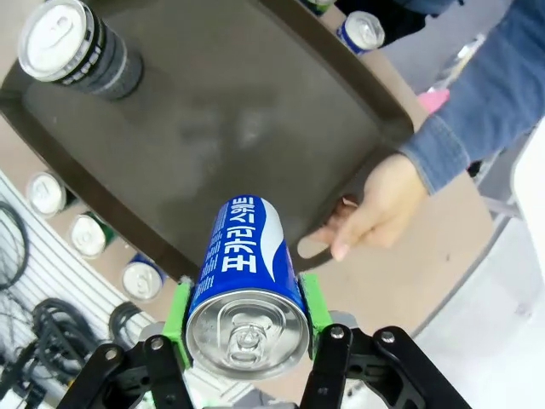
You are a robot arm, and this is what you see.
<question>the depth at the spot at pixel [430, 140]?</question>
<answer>26.8 cm</answer>
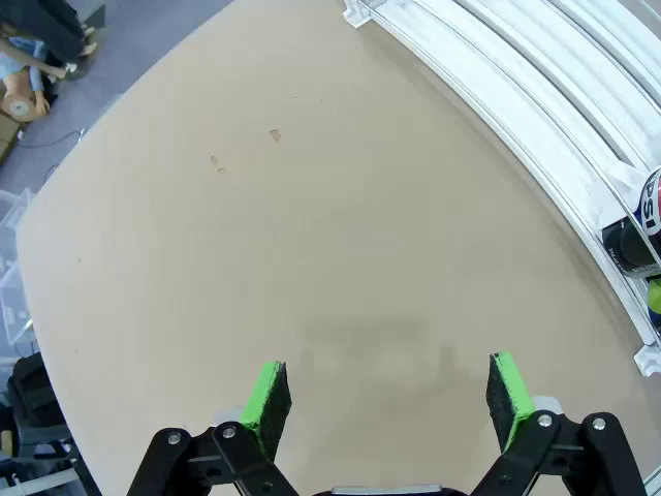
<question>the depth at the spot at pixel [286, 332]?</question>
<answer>26.5 cm</answer>
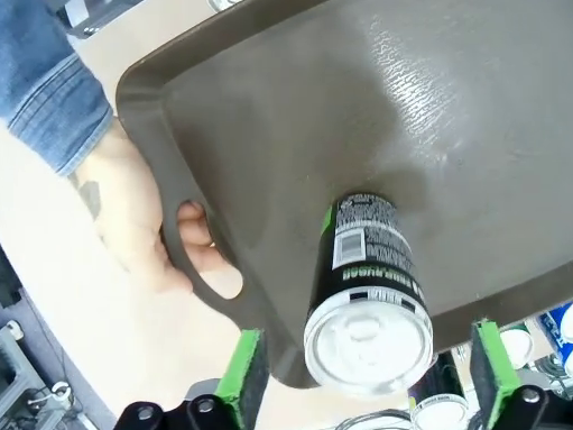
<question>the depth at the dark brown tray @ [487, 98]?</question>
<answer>28.6 cm</answer>
